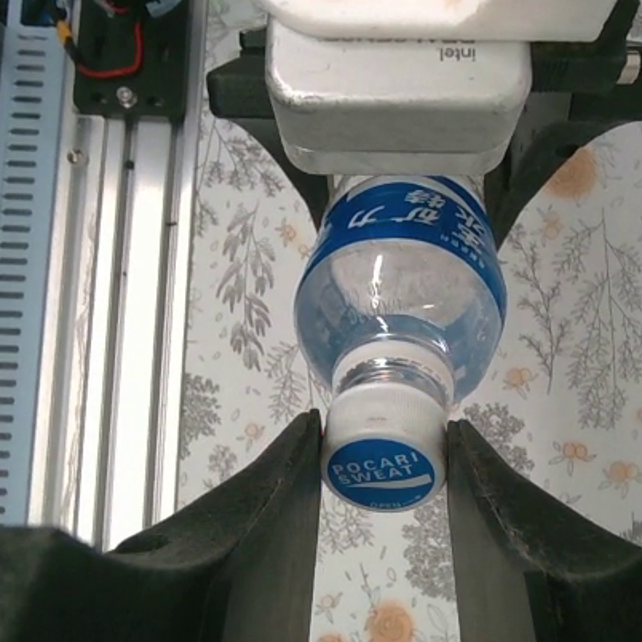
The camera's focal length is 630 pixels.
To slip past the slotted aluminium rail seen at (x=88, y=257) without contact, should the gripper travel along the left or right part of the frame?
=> right
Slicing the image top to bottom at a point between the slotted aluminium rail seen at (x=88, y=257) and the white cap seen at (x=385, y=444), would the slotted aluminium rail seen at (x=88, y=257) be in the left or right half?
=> left
